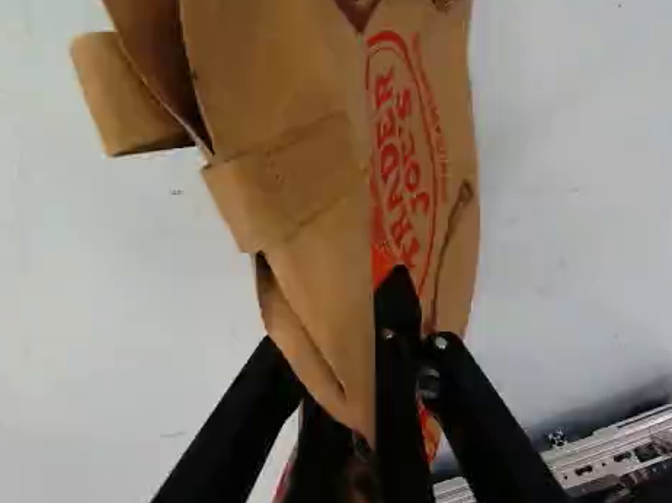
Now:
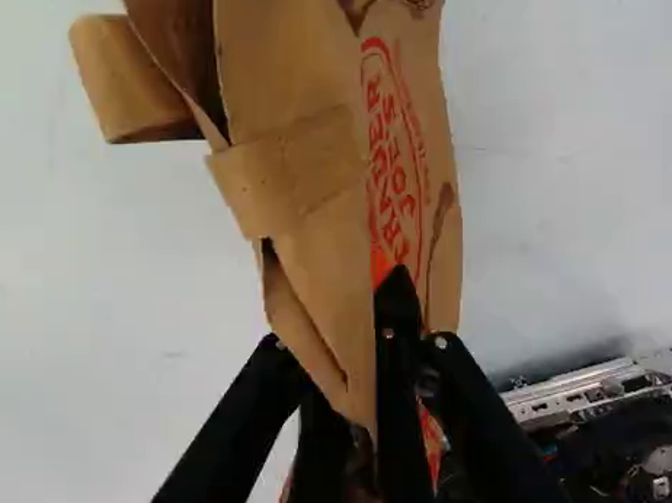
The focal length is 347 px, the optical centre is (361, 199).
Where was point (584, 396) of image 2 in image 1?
[633, 453]
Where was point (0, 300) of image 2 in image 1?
[2, 387]
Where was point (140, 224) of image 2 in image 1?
[126, 302]
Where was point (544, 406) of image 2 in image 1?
[589, 468]
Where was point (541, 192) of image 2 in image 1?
[557, 228]
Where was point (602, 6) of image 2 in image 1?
[602, 14]
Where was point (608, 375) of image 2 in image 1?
[660, 428]
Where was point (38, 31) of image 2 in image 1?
out of view
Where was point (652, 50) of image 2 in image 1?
[667, 55]
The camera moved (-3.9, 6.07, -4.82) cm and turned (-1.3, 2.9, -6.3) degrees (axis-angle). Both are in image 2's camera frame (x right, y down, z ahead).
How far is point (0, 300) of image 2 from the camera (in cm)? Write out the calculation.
Match in image 1: (2, 387)
Lens distortion: too large to triangulate
Depth by eye ≈ 58.9 cm
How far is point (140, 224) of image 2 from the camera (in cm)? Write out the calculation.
Match in image 1: (126, 302)
Lens distortion: small
Corrected for the turn = (126, 302) rotated by (1.3, -2.9, 6.3) degrees = (91, 269)
Shift in x = 91 - 140 = -49 px
Pixels from centre = 91 - 361 = -270 px
Depth = (focal length * move right - pixels from centre * move ahead) / shift = (347 * (-3.9) - (-270) * (-4.82)) / (-49) = (-1353.3 - 1301.4) / (-49) = -2654.7 / (-49) = 54.2 cm
